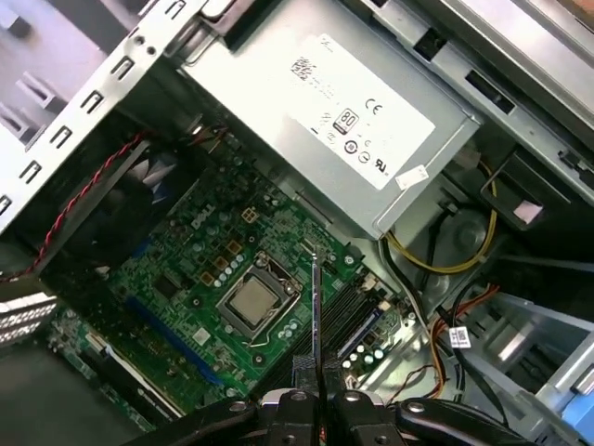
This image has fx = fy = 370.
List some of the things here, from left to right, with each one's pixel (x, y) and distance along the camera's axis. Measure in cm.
- black cooling fan: [125, 216]; 22.9 cm
- green motherboard: [218, 291]; 32.6 cm
- black cable: [384, 246]; 31.3 cm
- black cable: [433, 231]; 32.9 cm
- black cable: [459, 371]; 28.5 cm
- black cable: [475, 375]; 24.5 cm
- yellow cable: [484, 247]; 27.4 cm

